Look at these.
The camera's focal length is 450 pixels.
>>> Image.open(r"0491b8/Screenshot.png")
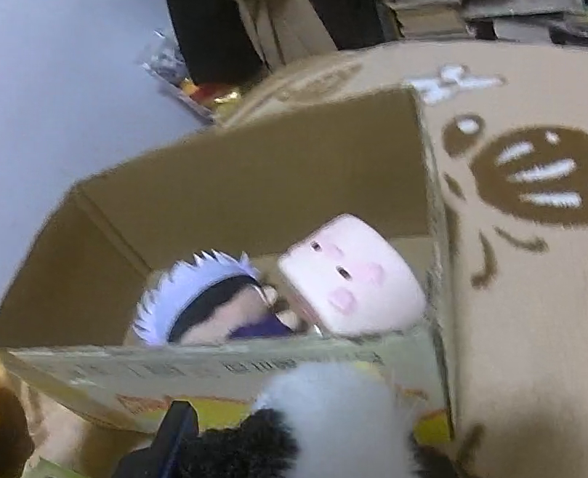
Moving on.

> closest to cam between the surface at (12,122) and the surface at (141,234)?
the surface at (141,234)
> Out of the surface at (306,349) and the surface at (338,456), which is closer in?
the surface at (338,456)
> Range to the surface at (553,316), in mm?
215mm
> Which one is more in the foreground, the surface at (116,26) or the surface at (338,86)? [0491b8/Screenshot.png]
the surface at (338,86)
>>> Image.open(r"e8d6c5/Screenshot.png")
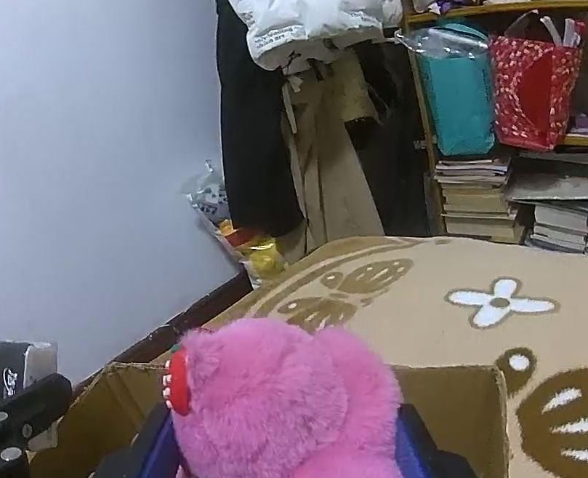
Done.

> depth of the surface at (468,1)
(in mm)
929mm
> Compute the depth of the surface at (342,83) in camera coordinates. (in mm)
1125mm
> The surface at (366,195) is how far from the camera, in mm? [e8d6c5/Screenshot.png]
1186mm
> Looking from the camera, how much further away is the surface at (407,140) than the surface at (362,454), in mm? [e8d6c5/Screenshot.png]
1128mm
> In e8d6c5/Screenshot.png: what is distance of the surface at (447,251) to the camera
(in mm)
545mm
